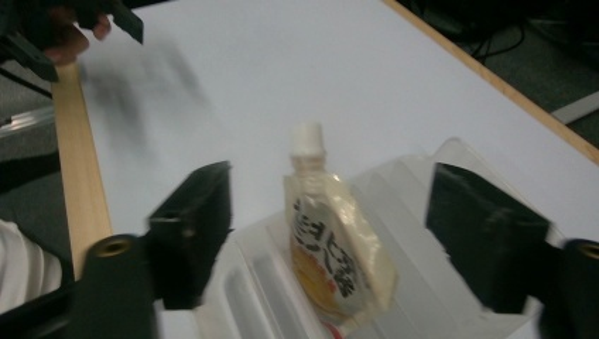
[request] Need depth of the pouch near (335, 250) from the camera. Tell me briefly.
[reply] Estimated at 0.161 meters.
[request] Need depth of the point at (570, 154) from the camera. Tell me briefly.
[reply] Estimated at 0.352 meters.
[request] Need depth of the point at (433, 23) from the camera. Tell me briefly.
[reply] Estimated at 1.556 meters.
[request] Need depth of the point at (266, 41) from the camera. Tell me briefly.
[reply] Estimated at 0.475 meters.
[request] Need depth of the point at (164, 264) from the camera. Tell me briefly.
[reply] Estimated at 0.069 meters.
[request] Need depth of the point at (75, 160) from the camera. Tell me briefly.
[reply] Estimated at 0.369 meters.
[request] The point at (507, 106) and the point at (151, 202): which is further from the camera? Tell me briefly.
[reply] I think the point at (507, 106).
